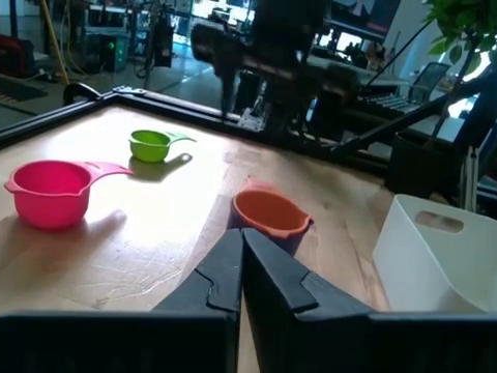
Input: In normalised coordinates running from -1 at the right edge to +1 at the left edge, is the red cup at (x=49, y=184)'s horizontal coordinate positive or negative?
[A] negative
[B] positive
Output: B
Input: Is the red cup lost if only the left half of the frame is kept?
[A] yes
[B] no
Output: B
